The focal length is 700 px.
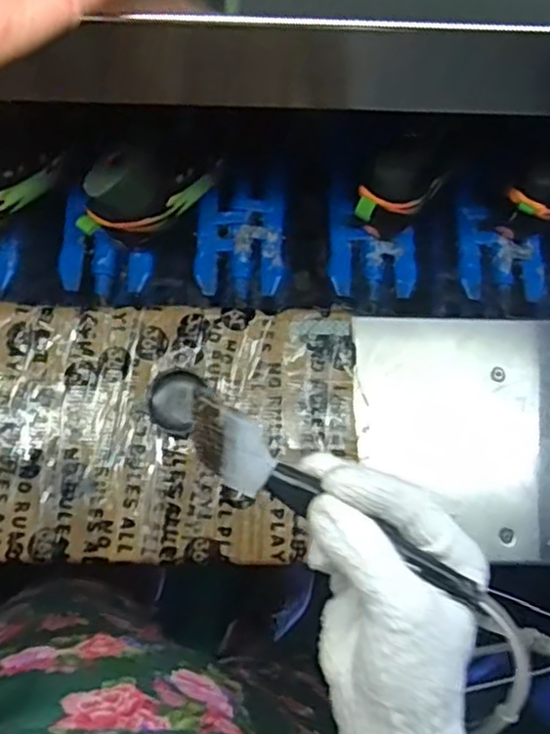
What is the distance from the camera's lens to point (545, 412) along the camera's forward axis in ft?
4.01

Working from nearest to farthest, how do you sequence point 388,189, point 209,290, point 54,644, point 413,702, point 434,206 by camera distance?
1. point 413,702
2. point 54,644
3. point 388,189
4. point 209,290
5. point 434,206

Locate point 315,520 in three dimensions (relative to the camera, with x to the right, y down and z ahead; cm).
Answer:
(1.9, 7.1, 32.7)

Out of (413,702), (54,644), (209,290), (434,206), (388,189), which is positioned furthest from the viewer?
(434,206)

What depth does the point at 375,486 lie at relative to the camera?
1.075 ft

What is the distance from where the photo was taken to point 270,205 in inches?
29.23

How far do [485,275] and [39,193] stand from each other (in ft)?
1.53

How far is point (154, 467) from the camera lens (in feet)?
2.18

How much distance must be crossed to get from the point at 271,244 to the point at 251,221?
3.3cm

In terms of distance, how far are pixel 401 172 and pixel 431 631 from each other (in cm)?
44.5

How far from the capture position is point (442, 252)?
3.076ft

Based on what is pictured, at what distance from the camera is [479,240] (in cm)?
74.0

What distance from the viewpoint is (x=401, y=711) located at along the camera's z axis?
0.31 meters

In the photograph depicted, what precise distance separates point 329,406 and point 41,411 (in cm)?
27.3

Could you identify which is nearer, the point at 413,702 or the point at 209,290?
the point at 413,702

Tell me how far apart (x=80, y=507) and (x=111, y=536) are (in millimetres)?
39

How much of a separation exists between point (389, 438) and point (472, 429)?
3.31 inches

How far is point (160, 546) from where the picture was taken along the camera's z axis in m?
0.65

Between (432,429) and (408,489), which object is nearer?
(408,489)

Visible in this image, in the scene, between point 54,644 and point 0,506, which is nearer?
point 54,644

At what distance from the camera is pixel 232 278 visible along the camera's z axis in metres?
0.73

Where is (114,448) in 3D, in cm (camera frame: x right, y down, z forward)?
(-14.9, 7.5, 67.0)

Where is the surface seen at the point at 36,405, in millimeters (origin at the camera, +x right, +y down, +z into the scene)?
(-225, 35, 678)
